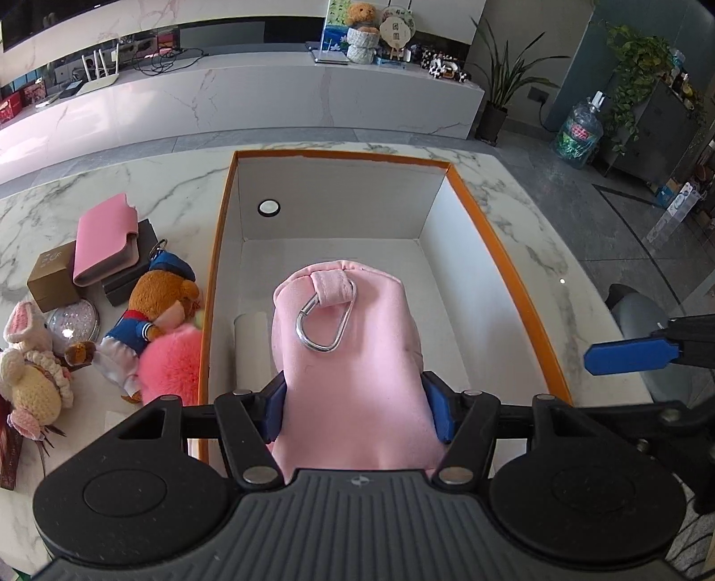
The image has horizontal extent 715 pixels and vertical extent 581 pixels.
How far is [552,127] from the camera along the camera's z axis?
181.2 centimetres

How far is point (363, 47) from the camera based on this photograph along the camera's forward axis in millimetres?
1131

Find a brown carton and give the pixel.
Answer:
(52, 277)

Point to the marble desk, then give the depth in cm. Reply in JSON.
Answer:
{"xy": [559, 277], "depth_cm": 41.7}

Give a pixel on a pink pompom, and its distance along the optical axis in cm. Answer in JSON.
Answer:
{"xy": [170, 364], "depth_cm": 19.7}

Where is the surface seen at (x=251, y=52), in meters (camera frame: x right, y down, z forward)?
(-0.489, -1.122, 1.159)

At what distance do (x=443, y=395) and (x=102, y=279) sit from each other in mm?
316

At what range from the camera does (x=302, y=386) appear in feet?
0.400

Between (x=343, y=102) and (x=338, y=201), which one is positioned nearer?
(x=338, y=201)

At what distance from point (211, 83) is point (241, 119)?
0.723 feet

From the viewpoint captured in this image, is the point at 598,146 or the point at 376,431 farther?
the point at 598,146

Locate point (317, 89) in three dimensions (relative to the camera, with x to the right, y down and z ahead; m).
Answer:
(-0.172, -0.871, 1.186)

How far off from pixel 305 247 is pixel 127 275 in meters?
0.191

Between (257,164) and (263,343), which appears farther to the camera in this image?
(257,164)

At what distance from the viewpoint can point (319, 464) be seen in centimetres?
10.4

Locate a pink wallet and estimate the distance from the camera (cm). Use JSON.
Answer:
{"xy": [105, 239], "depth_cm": 25.2}

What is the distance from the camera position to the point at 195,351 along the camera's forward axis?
0.209m

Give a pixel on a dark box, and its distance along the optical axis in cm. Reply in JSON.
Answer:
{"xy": [134, 273], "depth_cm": 26.7}

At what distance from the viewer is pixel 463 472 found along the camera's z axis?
0.060 meters

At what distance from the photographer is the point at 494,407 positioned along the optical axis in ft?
0.296

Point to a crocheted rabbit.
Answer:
(29, 371)

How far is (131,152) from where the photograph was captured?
1.075 metres

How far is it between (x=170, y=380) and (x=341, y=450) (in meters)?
0.146
